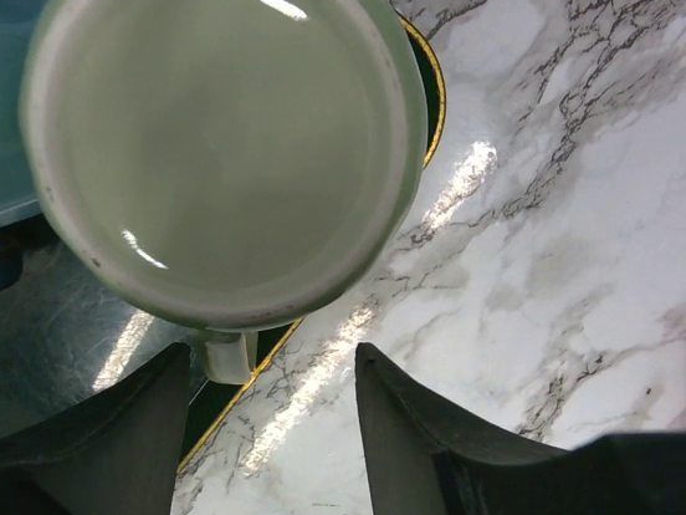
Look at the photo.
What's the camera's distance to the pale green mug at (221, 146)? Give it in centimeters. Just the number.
9.2
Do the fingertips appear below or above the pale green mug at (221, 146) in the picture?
below
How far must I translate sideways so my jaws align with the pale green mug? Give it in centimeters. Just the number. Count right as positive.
-0.7
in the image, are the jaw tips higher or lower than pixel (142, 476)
higher
